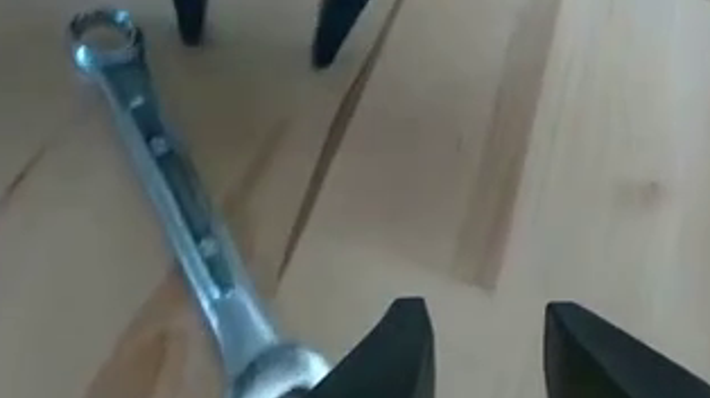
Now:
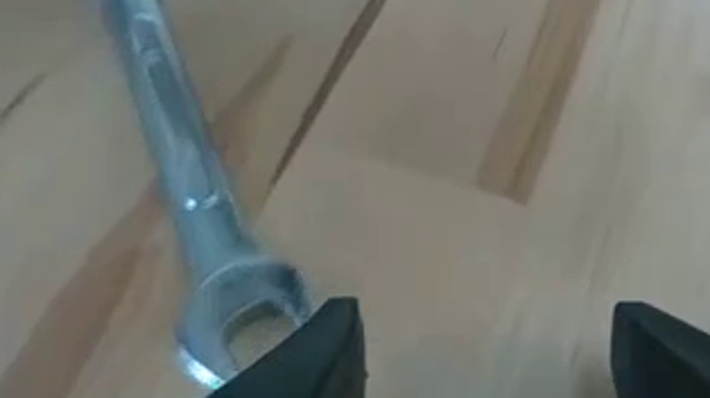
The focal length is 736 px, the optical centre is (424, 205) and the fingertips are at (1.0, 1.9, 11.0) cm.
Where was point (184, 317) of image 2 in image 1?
out of view
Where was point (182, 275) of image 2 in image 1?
[214, 359]
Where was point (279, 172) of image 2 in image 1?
[286, 260]
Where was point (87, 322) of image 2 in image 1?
out of view
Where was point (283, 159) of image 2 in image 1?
[288, 247]
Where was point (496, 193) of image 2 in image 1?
[468, 283]
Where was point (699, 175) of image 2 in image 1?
[619, 269]
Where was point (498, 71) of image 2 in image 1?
[460, 170]
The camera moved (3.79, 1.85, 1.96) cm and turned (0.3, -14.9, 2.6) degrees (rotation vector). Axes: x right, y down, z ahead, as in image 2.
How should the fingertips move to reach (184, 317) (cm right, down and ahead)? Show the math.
Match in image 1: out of view, so can't triangulate
Estimated depth ≈ 11.6 cm
Right of the camera = (x − centre x) × depth / focal length = (184 − 424) × 11.6 / 736 = -3.8 cm
Down from the camera = (y − centre y) × depth / focal length = (317 − 205) × 11.6 / 736 = 1.8 cm
From the fingertips = (right, down, depth) − fingertips = (-3.8, 1.8, 11.6) − (1.0, 1.9, 11.0) = (-4.8, -0.1, 0.6) cm
Would the fingertips close on that exact spot? maybe
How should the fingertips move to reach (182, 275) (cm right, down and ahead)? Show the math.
Match in image 1: (214, 359)
Lens distortion: small
Without the rotation = (214, 359) rotated by (-0.3, 14.9, -2.6) degrees = (418, 362)
Shift in x = 418 − 182 = 236 px
Pixels from centre = 418 − 424 = -6 px
Depth = (focal length × move right − pixels from centre × move ahead) / shift = (736 × 3.79 − (-6) × 1.96) / 236 = (2789.44 − (-11.76)) / 236 = 2801.2 / 236 = 11.9 cm
Right of the camera = (x − centre x) × depth / focal length = (182 − 424) × 11.9 / 736 = -3.9 cm
Down from the camera = (y − centre y) × depth / focal length = (275 − 205) × 11.9 / 736 = 1.1 cm
From the fingertips = (right, down, depth) − fingertips = (-3.9, 1.1, 11.9) − (1.0, 1.9, 11.0) = (-4.9, -0.8, 0.9) cm
Would the fingertips close on that exact spot? maybe
